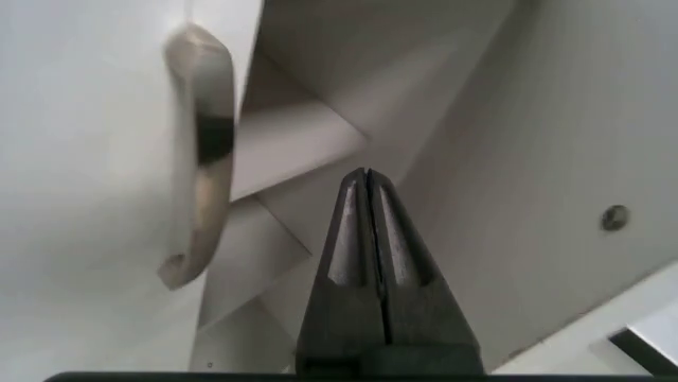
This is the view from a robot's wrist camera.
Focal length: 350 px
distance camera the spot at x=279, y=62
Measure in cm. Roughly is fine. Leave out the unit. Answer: 39
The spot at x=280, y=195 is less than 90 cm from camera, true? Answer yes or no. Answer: Yes
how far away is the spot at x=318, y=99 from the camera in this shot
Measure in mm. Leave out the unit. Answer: 357
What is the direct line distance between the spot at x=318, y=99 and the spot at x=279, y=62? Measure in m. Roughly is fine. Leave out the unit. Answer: 0.08
